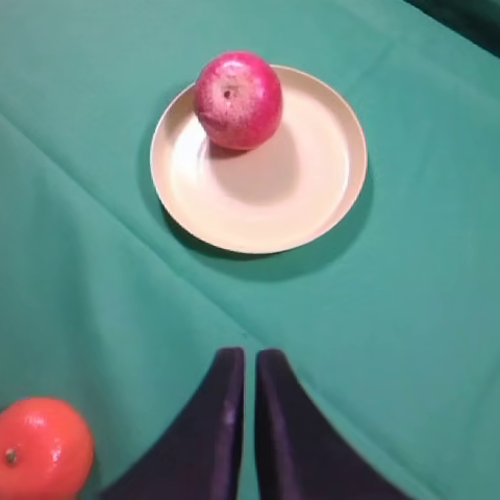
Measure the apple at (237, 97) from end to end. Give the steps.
Real span ~ 7.6 cm
Endpoints: (234, 52), (242, 150)
Span in pixels = sqrt((242 - 234)**2 + (150 - 52)**2) = 98 px
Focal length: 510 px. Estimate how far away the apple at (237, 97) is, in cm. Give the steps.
Depth = focal length * real span / span in pixels = 510 * 7.6 / 98 = 39.6 cm
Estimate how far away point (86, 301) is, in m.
0.419
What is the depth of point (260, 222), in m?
0.435
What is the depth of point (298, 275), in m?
0.421
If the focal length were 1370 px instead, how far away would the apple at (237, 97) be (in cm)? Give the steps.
Depth = focal length * real span / span in pixels = 1370 * 7.6 / 98 = 106.2 cm
